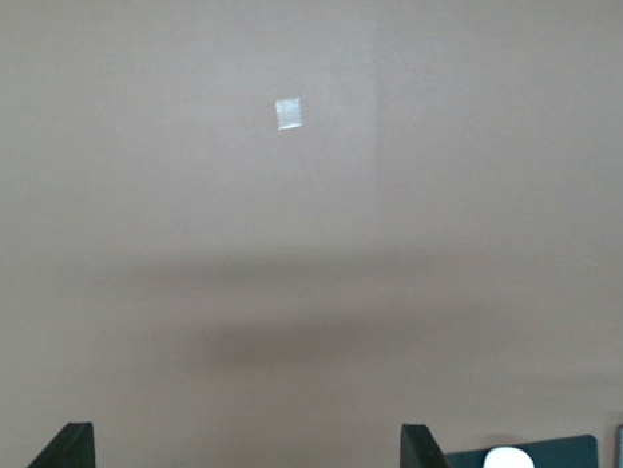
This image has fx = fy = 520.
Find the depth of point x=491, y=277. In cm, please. 57.7cm
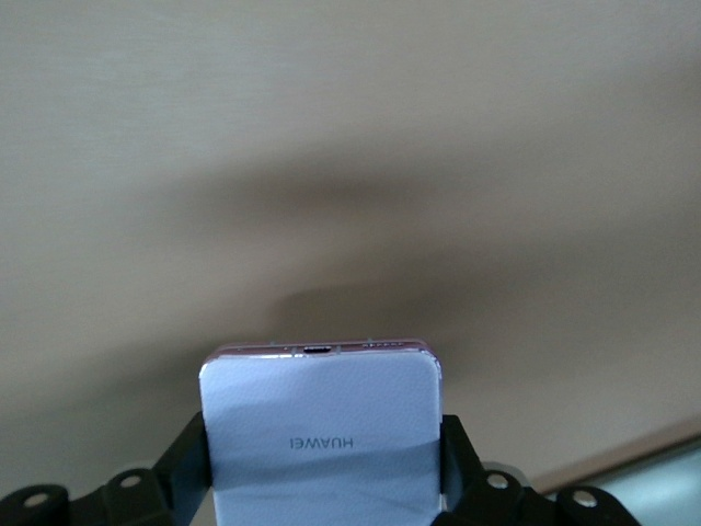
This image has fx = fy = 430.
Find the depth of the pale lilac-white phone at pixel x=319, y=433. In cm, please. 12.9cm
